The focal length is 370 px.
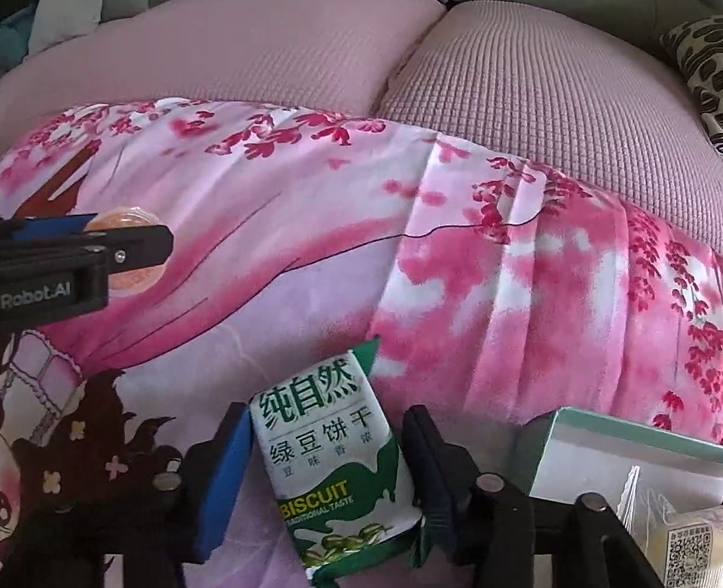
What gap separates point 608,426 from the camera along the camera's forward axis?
0.327 feet

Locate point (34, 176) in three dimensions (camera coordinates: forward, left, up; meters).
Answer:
(0.211, 0.277, 0.109)

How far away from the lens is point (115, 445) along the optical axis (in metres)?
0.12

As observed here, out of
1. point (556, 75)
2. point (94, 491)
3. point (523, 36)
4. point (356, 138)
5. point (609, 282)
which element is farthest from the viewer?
point (523, 36)

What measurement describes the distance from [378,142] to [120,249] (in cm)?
15.3

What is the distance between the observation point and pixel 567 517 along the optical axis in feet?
0.22

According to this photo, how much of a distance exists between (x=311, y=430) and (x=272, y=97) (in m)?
0.28

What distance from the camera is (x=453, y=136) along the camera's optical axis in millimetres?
220

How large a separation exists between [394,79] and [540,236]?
256 mm

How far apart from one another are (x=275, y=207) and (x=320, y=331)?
0.238ft

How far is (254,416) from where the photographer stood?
10.9 centimetres

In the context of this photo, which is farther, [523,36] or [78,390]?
[523,36]

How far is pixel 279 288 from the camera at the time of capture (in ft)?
0.51

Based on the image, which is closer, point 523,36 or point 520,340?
point 520,340

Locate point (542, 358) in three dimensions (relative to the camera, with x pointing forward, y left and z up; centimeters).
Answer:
(13.6, -7.5, -2.5)

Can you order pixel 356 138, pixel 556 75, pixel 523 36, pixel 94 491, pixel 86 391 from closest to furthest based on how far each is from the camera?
pixel 94 491 < pixel 86 391 < pixel 356 138 < pixel 556 75 < pixel 523 36

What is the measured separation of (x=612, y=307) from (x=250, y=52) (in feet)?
1.32

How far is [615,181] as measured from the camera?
0.686ft

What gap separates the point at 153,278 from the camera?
16.0 cm

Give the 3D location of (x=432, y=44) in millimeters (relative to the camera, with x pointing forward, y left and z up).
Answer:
(349, -89, 288)

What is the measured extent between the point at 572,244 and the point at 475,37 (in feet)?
1.06

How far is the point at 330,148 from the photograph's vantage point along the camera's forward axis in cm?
20.3
